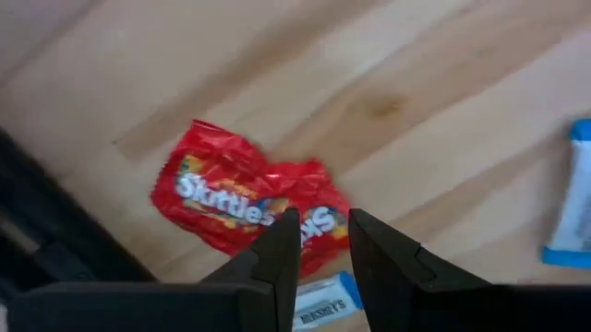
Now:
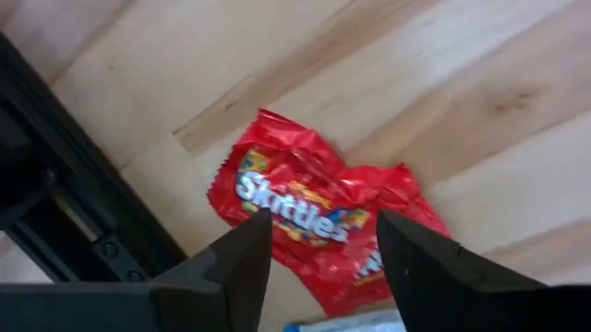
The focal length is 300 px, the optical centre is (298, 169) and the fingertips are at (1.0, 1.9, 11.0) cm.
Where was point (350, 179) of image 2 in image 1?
[272, 173]
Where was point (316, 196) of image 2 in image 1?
[245, 190]
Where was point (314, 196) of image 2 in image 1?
[243, 190]
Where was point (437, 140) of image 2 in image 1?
[338, 138]
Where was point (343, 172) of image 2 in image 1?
[266, 168]
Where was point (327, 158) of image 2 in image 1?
[252, 157]
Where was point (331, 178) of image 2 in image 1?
[256, 173]
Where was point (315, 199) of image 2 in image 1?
[244, 192]
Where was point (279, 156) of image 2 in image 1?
[212, 158]
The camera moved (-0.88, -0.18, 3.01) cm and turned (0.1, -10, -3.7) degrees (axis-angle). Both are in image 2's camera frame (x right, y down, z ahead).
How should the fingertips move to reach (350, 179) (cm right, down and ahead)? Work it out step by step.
In image 1: (272, 173)
Lens distortion: small
Without the rotation = (272, 173) rotated by (-0.1, 10, 3.7) degrees = (324, 174)
Disparity in x = 324 - 350 = -26 px
Pixels from centre = 324 - 298 = 26 px
Depth = (focal length * move right - pixels from centre * move ahead) / disparity = (300 * (-0.88) - 26 * 3.01) / (-26) = (-264 - 78.26) / (-26) = -342.26 / (-26) = 13.2 cm
Right of the camera = (x - centre x) * depth / focal length = (350 - 298) * 13.2 / 300 = 2.3 cm
Down from the camera = (y - centre y) * depth / focal length = (179 - 169) * 13.2 / 300 = 0.4 cm
From the fingertips = (right, down, depth) - fingertips = (2.3, 0.4, 13.2) - (1.0, 1.9, 11.0) = (1.3, -1.5, 2.2) cm
Between the fingers? no
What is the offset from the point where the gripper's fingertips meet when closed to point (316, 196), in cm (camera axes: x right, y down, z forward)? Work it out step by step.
In image 1: (245, 190)
Lens distortion: small
Without the rotation = (245, 190) rotated by (-0.1, 10, 3.7) degrees = (297, 188)
Disparity in x = 297 - 316 = -19 px
Pixels from centre = 297 - 298 = -1 px
Depth = (focal length * move right - pixels from centre * move ahead) / disparity = (300 * (-0.88) - (-1) * 3.01) / (-19) = (-264 - (-3.01)) / (-19) = -260.99 / (-19) = 13.7 cm
Right of the camera = (x - centre x) * depth / focal length = (316 - 298) * 13.7 / 300 = 0.8 cm
Down from the camera = (y - centre y) * depth / focal length = (196 - 169) * 13.7 / 300 = 1.2 cm
From the fingertips = (right, down, depth) - fingertips = (0.8, 1.2, 13.7) - (1.0, 1.9, 11.0) = (-0.2, -0.7, 2.7) cm
Between the fingers? no
